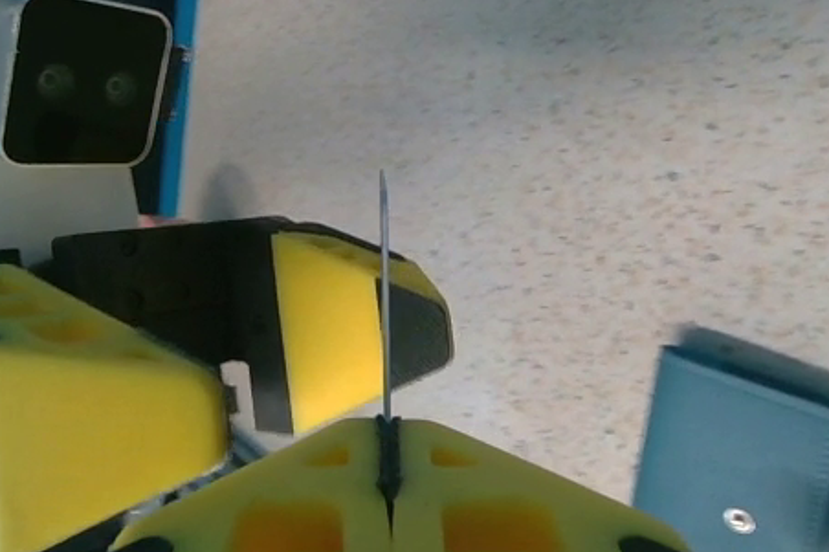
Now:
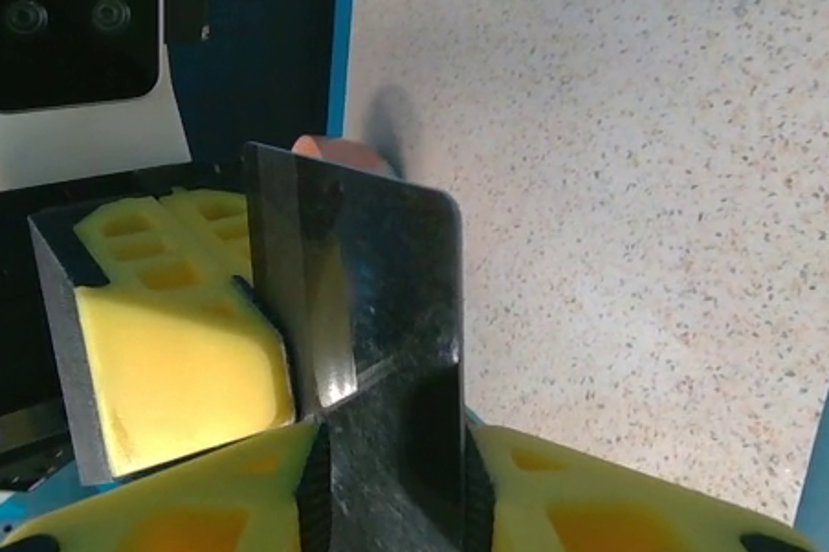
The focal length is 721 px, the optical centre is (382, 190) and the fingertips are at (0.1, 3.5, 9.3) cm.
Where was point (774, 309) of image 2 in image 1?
[593, 373]
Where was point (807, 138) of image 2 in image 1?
[614, 220]
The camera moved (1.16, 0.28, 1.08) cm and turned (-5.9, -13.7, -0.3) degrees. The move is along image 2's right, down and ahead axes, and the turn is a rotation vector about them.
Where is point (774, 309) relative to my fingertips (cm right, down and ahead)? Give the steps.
Match in image 1: (593, 373)
Lens distortion: small, but the point shifts too little to triangulate reliably
Depth by eye ≈ 29.9 cm
Right of the camera ≈ 16.5 cm
Down from the camera ≈ 5.0 cm
Offset = (right, down, depth) - fingertips = (16.5, 5.0, 29.9) - (0.1, 3.5, 9.3) = (16.4, 1.5, 20.6) cm
Between the fingers? no
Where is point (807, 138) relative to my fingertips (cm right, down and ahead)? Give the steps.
Match in image 1: (614, 220)
Lens distortion: small, but the point shifts too little to triangulate reliably
Depth by eye ≈ 28.5 cm
Right of the camera ≈ 17.0 cm
Down from the camera ≈ -2.1 cm
Offset = (right, down, depth) - fingertips = (17.0, -2.1, 28.5) - (0.1, 3.5, 9.3) = (16.9, -5.6, 19.2) cm
Between the fingers? no
